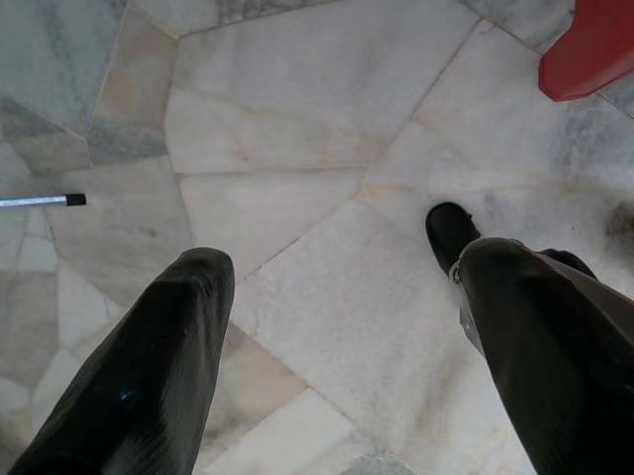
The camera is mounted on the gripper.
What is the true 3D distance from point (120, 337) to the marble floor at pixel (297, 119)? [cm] 61.1 centimetres.
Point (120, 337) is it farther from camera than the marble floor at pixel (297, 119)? Nope.
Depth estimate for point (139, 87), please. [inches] 27.1 inches.
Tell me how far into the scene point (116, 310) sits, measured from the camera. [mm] 776 millimetres.
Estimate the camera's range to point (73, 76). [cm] 71.5 centimetres.
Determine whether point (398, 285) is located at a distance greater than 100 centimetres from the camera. Nope.
